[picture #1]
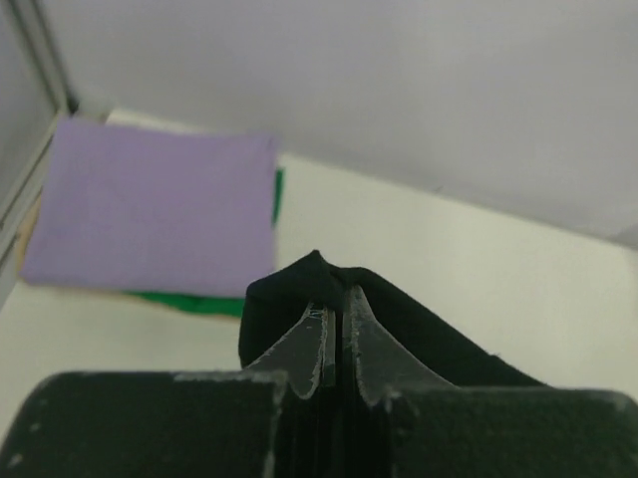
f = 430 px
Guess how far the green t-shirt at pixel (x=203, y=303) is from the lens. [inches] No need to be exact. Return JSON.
{"value_in": 19}
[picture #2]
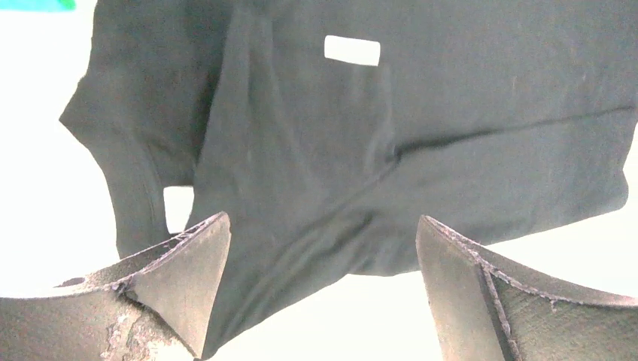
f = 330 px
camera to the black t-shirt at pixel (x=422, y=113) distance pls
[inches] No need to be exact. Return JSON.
{"value_in": 12}
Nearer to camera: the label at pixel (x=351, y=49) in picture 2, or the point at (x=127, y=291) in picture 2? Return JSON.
{"value": "point at (x=127, y=291) in picture 2"}
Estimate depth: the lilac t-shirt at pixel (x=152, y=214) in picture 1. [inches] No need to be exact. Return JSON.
{"value_in": 19}
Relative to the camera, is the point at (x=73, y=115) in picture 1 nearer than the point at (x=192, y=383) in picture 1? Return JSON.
{"value": false}
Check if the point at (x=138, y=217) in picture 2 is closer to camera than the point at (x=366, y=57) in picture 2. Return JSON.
{"value": true}
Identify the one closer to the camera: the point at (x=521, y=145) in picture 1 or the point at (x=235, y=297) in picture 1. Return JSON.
{"value": "point at (x=235, y=297) in picture 1"}
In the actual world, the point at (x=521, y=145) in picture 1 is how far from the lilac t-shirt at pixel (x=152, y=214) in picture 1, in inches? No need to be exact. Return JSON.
{"value_in": 19}
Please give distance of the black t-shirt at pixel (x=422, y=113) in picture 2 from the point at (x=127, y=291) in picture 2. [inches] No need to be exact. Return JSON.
{"value_in": 11}
